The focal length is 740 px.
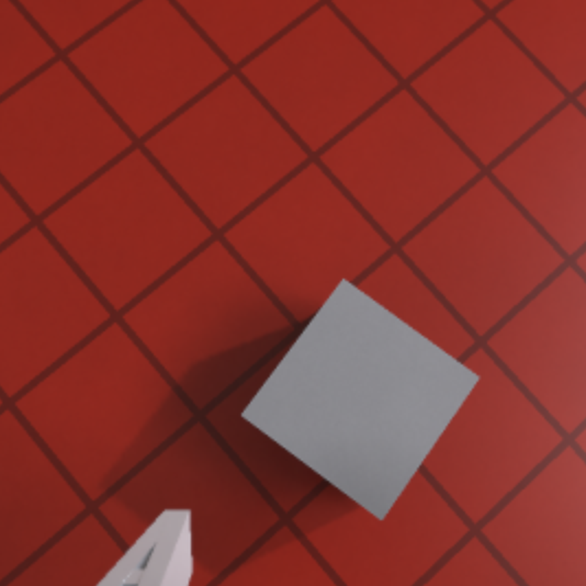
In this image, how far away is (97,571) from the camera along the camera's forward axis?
185mm

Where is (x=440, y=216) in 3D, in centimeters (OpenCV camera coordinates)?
(4.0, -2.1, 19.9)

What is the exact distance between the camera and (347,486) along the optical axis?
15.2 centimetres

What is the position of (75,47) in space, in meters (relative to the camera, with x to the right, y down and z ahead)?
(-0.060, -0.069, 0.210)

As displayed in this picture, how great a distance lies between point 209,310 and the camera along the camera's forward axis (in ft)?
0.643

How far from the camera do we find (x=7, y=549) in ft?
0.611

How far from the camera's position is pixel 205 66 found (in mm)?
209

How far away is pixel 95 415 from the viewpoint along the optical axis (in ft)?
0.629

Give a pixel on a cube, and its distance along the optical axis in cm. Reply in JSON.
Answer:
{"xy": [361, 398], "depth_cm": 15.5}

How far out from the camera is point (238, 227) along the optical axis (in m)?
0.200

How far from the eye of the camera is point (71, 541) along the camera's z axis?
186mm
